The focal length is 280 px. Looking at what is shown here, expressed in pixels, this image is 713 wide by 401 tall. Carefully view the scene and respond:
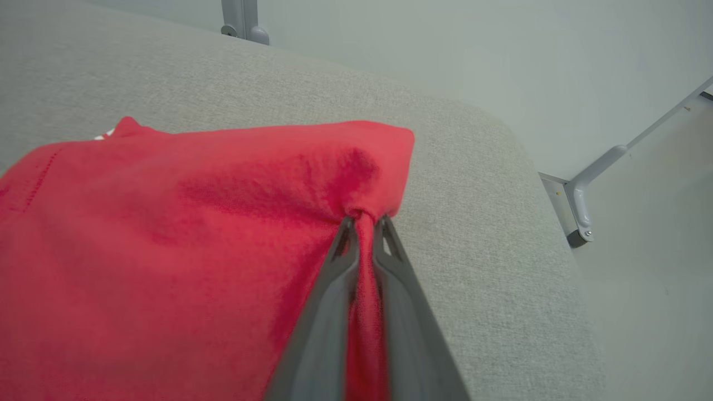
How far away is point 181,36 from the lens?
0.969 ft

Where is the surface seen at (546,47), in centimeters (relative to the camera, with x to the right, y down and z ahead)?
(38.3, -30.8, 54.3)

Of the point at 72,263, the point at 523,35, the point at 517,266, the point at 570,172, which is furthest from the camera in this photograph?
the point at 570,172

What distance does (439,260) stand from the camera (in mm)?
201

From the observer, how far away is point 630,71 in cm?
55.3

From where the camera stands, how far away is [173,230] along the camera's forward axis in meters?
0.135

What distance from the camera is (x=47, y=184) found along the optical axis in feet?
0.480

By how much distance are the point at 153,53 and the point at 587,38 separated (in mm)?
722

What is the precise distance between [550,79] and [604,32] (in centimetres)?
11.6

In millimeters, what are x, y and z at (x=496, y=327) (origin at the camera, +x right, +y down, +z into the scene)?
(93, 86, 183)

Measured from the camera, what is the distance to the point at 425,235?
21.1 centimetres

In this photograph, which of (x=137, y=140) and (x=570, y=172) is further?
(x=570, y=172)

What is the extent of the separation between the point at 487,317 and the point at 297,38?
2.071 ft

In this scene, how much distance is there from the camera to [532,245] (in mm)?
236

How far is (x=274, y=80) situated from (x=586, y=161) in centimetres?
85.9

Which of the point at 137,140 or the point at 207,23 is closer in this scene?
the point at 137,140

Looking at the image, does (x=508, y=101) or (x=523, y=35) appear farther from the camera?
(x=508, y=101)

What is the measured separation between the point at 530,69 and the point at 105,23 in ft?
2.348

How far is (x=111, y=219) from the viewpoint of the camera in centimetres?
14.1

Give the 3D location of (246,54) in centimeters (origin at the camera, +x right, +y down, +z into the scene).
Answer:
(-12.2, -16.1, 30.1)

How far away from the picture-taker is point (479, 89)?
63.2 cm

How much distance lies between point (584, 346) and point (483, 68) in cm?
57.3

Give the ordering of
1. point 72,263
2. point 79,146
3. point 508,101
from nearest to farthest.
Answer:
point 72,263 < point 79,146 < point 508,101
